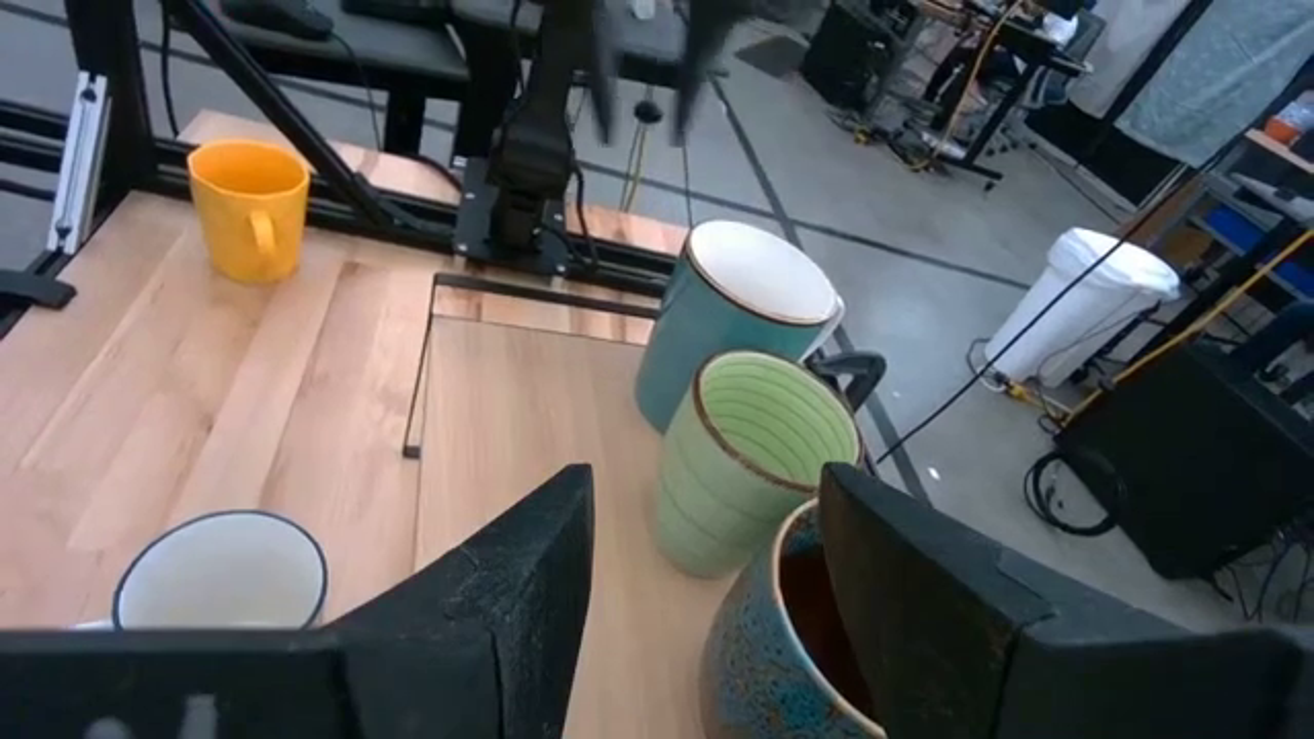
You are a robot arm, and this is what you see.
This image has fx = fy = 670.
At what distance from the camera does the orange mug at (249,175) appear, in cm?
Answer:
58.2 cm.
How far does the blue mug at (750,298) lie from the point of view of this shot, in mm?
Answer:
353 mm.
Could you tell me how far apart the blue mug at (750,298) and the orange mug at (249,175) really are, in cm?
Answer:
48.5 cm.
